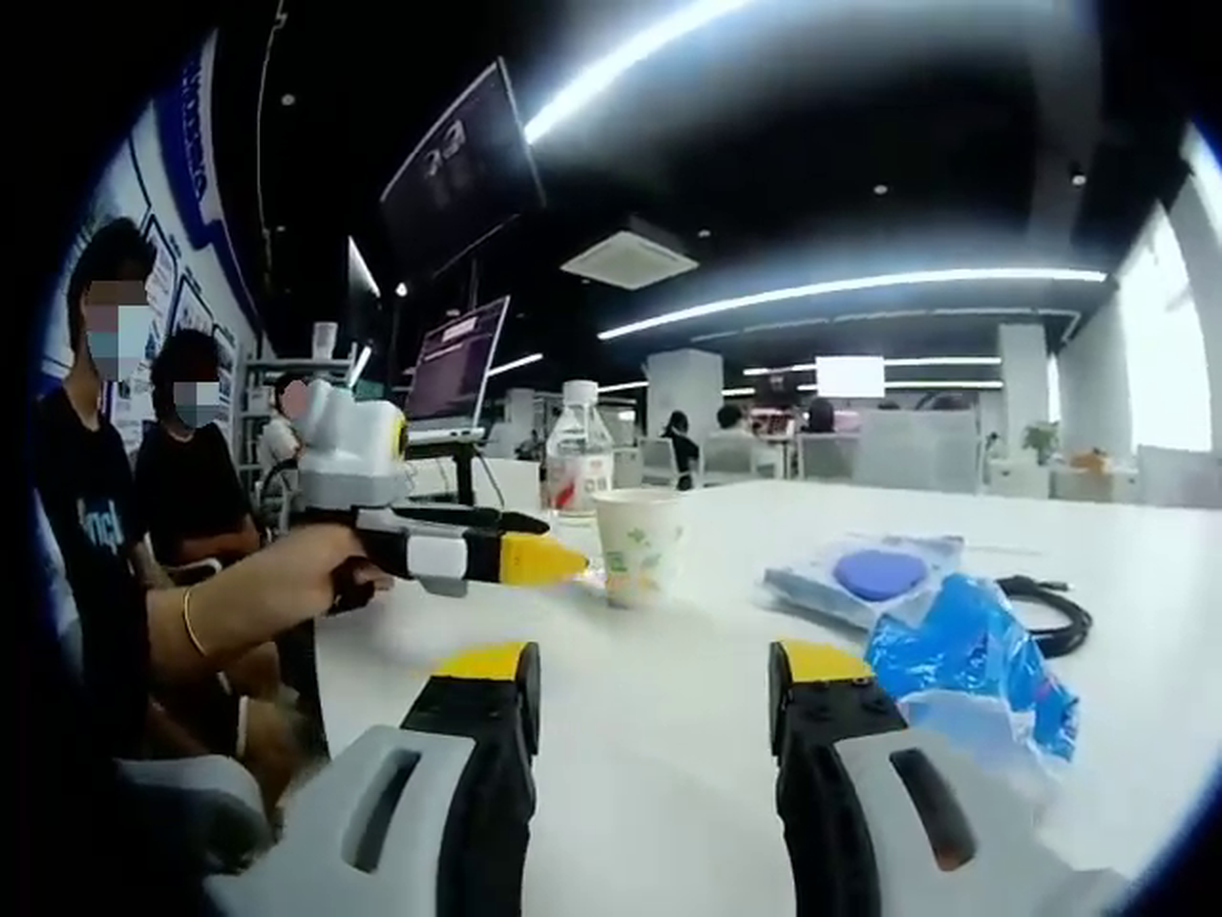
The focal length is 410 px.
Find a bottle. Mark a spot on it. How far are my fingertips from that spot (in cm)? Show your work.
Where the fingertips would meet: at (684, 629), depth: about 12.8 cm
Bottle: at (577, 455), depth: about 33.4 cm
Forward = object depth - fingertip depth = 33.4 - 12.8 = 20.6 cm
Right of the fingertips: about -7.3 cm
Down from the fingertips: about -6.3 cm
Total distance = sqrt(forward^2 + right^2 + down^2) = sqrt(20.6^2 + (-7.3)^2 + (-6.3)^2) = 22.7 cm
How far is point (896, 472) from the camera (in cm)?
121.8
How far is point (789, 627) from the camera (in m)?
0.25
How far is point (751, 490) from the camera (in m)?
1.03
